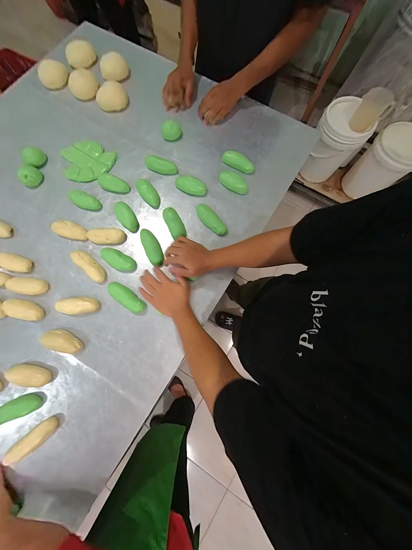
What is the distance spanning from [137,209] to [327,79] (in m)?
2.215

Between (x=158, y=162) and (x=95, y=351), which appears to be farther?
(x=158, y=162)

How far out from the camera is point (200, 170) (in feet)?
1.930

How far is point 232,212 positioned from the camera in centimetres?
56.0

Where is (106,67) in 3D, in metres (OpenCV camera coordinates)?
(-0.366, -0.760, 0.661)

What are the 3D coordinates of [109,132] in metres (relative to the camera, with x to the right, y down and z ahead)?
(-0.343, -0.508, 0.644)

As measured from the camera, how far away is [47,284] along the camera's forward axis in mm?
513

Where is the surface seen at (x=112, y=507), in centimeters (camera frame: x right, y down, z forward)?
(-25.6, 63.6, 49.3)

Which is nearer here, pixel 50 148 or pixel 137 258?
pixel 137 258

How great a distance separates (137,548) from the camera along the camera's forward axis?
0.432 metres

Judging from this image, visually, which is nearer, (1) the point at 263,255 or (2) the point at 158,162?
(1) the point at 263,255

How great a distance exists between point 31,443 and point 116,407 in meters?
0.187

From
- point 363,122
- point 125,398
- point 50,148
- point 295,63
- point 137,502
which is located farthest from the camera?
point 295,63

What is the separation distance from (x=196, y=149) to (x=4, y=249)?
2.221ft

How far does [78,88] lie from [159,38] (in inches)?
58.59

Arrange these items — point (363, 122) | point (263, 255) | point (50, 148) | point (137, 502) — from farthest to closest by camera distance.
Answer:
1. point (363, 122)
2. point (50, 148)
3. point (137, 502)
4. point (263, 255)

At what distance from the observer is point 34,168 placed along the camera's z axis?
584mm

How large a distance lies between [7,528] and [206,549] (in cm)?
137.0

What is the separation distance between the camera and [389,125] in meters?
1.069

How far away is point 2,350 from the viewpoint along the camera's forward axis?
48.5 centimetres

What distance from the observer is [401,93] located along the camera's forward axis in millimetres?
944

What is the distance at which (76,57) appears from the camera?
664 mm

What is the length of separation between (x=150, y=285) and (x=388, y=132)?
5.203 ft
